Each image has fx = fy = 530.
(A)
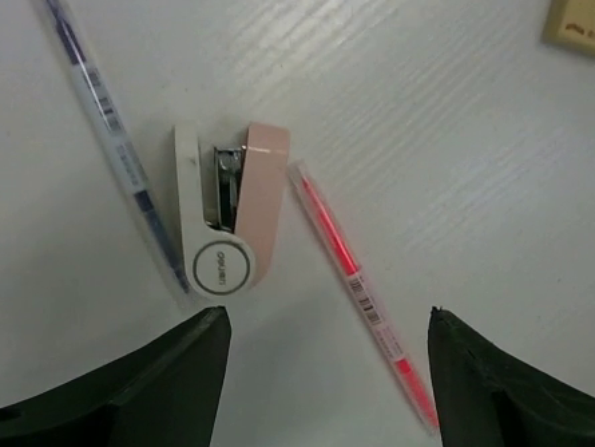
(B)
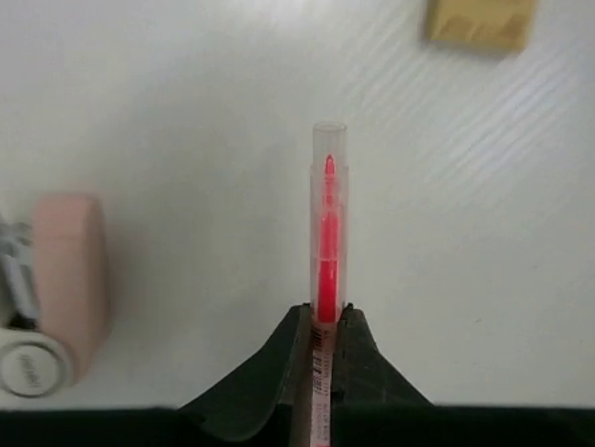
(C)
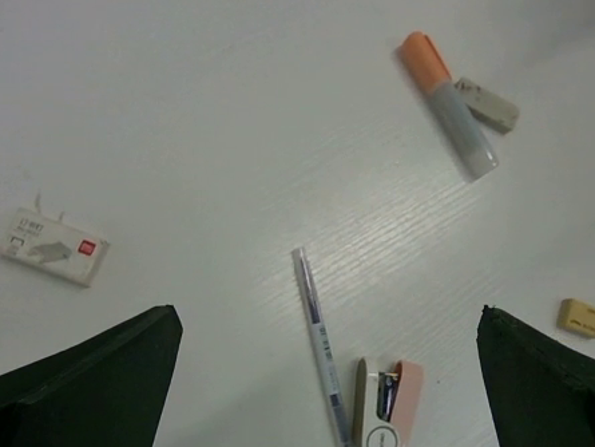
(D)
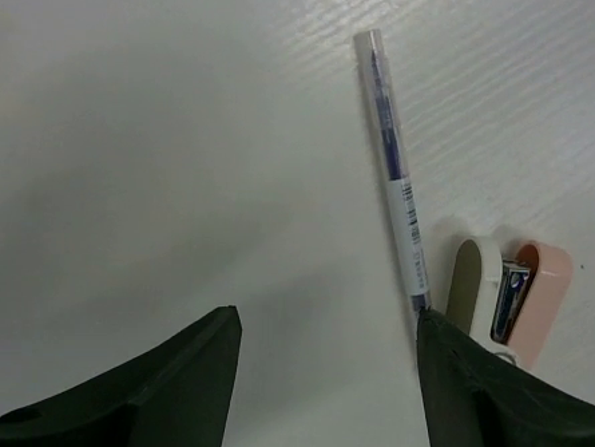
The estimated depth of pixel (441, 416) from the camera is 0.107 meters.
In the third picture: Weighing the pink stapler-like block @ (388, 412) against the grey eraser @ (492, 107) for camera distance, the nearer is the pink stapler-like block.
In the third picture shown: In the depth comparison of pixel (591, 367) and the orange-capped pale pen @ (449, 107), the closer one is pixel (591, 367).
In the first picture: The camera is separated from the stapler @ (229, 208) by 0.201 meters.
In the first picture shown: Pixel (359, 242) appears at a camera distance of 0.229 meters.
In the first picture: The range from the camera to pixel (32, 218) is 0.209 meters.
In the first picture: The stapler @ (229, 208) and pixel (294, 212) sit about 0.033 meters from each other.
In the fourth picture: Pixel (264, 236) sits 0.202 meters from the camera.
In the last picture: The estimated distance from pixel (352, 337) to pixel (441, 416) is 0.111 meters.
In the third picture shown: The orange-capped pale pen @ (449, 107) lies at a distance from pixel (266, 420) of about 0.257 meters.
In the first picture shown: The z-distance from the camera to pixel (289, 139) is 0.199 meters.
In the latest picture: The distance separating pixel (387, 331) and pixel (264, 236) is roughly 0.067 meters.
